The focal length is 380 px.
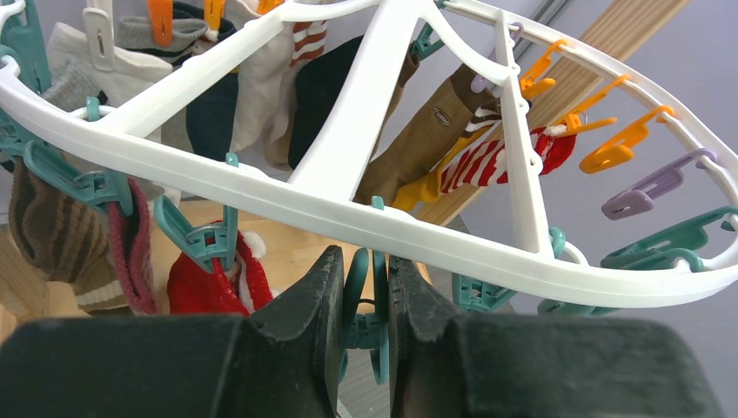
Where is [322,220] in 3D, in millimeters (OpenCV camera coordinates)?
(-15, 3, 122)

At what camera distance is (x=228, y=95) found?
459 mm

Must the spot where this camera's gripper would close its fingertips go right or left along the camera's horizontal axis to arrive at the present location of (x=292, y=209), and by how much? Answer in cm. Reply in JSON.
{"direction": "left", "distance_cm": 2.2}

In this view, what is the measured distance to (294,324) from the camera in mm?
76

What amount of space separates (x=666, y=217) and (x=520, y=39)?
0.376 m

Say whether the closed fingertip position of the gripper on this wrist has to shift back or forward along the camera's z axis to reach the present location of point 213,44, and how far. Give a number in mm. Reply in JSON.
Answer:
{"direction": "forward", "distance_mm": 211}

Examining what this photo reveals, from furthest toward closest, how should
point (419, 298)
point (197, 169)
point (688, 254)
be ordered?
point (688, 254)
point (197, 169)
point (419, 298)

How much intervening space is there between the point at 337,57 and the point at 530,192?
13.61 inches

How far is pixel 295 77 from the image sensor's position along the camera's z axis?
1.494ft

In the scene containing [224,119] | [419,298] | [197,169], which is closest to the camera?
[419,298]

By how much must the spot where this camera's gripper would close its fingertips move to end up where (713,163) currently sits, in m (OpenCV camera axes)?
(0.212, -0.047, 0.076)

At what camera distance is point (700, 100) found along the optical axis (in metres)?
0.495

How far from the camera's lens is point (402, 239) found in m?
0.119

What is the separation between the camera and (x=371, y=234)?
4.73 inches

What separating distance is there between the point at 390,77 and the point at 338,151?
0.061 meters

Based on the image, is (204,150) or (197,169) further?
(204,150)

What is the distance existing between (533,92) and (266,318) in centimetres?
35.6

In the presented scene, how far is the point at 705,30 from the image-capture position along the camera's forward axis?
48.0 centimetres

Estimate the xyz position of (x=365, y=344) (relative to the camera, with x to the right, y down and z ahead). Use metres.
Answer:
(-0.001, 0.045, 0.127)

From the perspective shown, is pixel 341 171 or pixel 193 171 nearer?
pixel 193 171

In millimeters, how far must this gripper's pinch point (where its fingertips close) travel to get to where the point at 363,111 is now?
67

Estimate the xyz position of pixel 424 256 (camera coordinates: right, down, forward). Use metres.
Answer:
(0.018, 0.014, 0.119)

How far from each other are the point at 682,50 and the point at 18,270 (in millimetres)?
824

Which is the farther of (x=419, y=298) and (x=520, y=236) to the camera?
(x=520, y=236)

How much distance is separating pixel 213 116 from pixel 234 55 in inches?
11.82

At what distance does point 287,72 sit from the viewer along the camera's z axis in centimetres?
44.7

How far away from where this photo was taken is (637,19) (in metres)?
0.316
